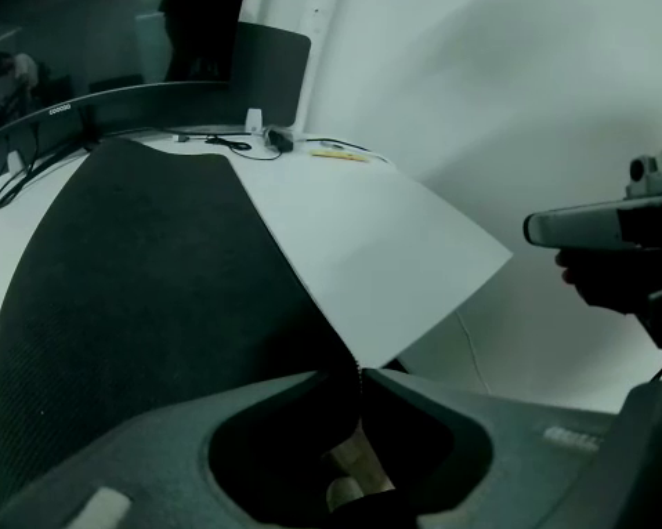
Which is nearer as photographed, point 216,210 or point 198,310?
point 198,310

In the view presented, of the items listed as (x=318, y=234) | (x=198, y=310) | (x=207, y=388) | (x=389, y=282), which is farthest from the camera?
(x=318, y=234)

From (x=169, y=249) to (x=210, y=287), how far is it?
51 millimetres

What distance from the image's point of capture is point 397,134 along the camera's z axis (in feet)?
1.843

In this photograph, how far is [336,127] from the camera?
2.268 ft

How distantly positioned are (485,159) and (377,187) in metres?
0.302

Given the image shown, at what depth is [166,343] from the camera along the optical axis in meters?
0.104

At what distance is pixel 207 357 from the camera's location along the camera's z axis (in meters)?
0.119

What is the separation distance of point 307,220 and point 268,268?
88 millimetres

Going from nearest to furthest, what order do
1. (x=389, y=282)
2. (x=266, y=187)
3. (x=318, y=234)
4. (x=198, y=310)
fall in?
1. (x=198, y=310)
2. (x=389, y=282)
3. (x=318, y=234)
4. (x=266, y=187)

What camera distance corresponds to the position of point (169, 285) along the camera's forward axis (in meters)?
0.131

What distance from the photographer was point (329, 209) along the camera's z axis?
0.263 m

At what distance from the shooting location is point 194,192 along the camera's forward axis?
0.213m

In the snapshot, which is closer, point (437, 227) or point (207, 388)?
point (207, 388)

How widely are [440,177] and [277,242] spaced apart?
1.672 feet

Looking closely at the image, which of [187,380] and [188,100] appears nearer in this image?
[187,380]

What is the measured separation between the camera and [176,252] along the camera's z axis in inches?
5.92

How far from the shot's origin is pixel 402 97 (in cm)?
50.5

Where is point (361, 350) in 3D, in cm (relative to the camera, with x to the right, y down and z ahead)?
(2.1, 6.0, 13.9)

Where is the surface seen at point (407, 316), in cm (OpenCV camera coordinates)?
(6.3, 4.4, 16.3)

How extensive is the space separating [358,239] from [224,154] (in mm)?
300

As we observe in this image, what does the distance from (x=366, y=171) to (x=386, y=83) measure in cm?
40.7

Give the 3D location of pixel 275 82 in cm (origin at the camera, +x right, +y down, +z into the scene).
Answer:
(-14.3, -44.0, 41.0)
